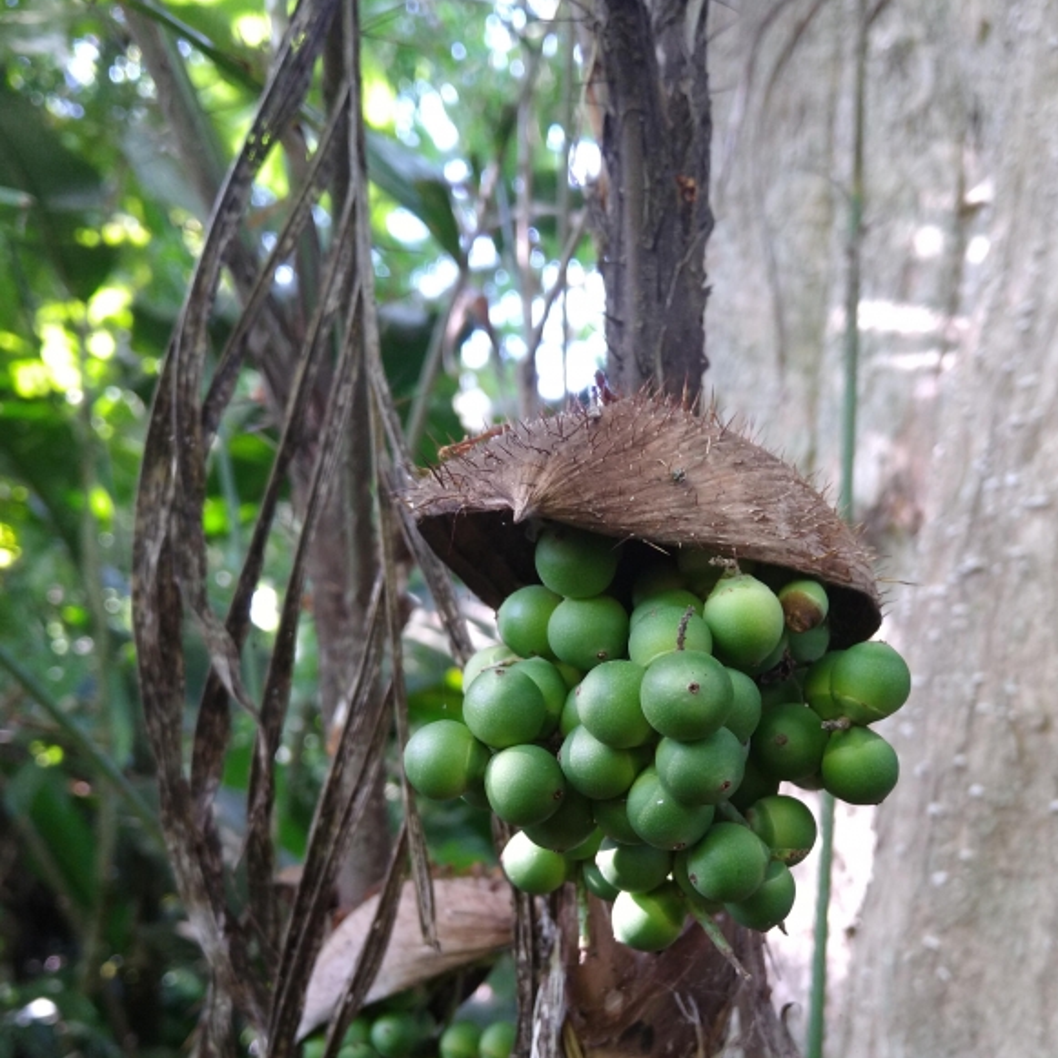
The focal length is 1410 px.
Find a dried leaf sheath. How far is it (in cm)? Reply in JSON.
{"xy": [638, 501], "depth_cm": 28.9}
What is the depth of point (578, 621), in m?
0.299
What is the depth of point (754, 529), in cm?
29.5
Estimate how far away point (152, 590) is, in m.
0.409
